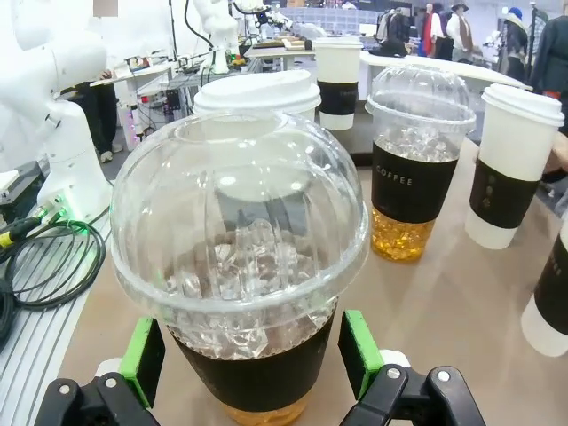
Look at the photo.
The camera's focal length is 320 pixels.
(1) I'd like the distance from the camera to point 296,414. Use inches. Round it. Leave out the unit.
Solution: 7
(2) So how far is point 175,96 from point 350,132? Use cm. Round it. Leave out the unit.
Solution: 192
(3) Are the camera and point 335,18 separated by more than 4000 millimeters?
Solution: yes
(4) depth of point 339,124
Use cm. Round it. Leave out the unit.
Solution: 57
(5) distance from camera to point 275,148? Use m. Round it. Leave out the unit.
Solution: 0.09
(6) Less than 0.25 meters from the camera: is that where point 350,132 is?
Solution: no
